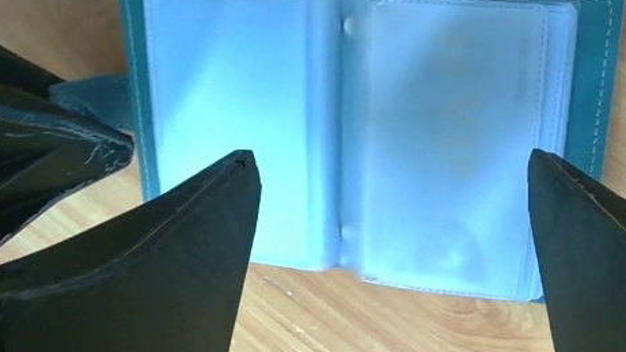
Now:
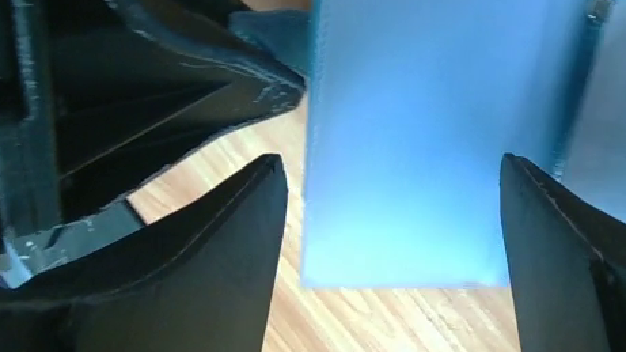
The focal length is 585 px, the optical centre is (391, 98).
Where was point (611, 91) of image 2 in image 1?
[373, 89]
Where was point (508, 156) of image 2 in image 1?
moved
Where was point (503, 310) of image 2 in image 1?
[345, 300]
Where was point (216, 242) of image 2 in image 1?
on the gripper
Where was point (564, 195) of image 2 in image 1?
on the gripper
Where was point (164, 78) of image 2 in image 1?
out of view
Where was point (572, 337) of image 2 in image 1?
on the gripper
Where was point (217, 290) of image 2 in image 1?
on the gripper
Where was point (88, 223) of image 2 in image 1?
out of view
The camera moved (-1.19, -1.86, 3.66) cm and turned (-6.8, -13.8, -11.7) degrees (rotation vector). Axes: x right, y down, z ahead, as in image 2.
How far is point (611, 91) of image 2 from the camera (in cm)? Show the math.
Match in image 1: (373, 89)
Lens distortion: small
Corrected for the turn = (373, 89) rotated by (6.8, 13.8, 11.7) degrees = (525, 29)
Parallax in x = 525 - 611 = -86 px
Pixels from centre = 525 - 391 = 134 px
Depth = (focal length * move right - pixels from centre * move ahead) / parallax = (585 * (-1.19) - 134 * 3.66) / (-86) = (-696.15 - 490.44) / (-86) = -1186.59 / (-86) = 13.8 cm
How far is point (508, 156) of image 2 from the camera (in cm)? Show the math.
Match in image 1: it moved, so can't triangulate
Depth ~ 13.9 cm
